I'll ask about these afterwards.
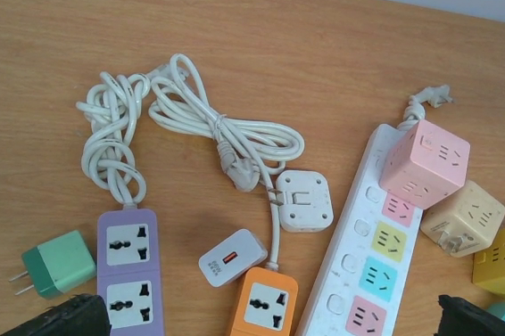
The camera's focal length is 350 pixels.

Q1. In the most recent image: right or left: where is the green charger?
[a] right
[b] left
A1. [b]

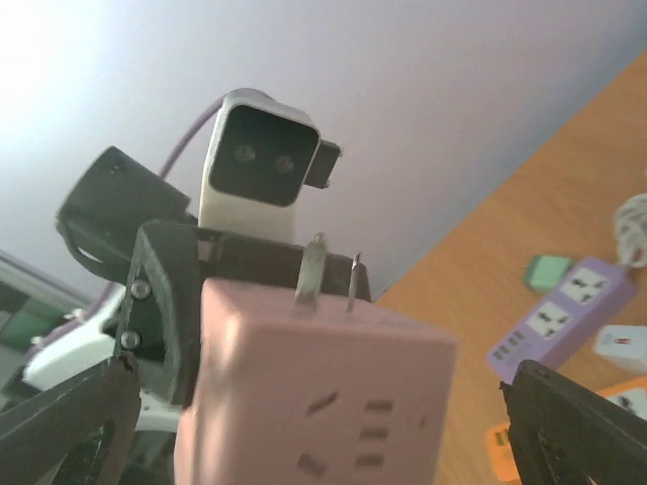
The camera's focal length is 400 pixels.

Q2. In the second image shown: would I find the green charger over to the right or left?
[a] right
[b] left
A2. [a]

